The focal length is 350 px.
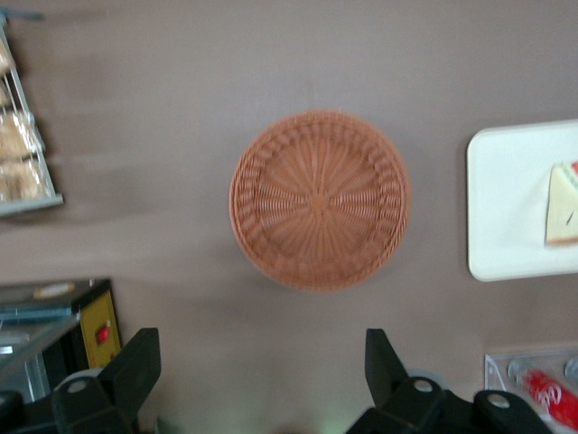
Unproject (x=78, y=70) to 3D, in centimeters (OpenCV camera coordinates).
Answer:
(-35.9, -25.5, 58.6)

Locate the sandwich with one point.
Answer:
(564, 206)

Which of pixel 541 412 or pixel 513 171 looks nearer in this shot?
pixel 513 171

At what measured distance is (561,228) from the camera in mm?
619

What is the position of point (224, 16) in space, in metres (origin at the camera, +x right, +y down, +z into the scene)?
(-0.110, -0.335, 0.569)

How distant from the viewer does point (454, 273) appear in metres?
0.642

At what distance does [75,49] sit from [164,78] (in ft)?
0.506

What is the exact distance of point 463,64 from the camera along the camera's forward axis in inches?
22.73

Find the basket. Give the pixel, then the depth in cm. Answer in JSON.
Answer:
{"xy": [321, 200], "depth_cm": 60.5}

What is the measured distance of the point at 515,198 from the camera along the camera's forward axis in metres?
0.613

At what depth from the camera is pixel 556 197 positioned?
0.610 metres

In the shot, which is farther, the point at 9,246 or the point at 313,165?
the point at 9,246

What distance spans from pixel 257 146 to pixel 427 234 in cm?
34.0

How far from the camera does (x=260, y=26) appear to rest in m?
0.571

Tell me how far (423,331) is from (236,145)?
48.9 centimetres

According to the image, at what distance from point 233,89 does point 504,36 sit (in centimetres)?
45.3

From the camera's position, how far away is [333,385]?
0.686 m

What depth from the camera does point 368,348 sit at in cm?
14.1
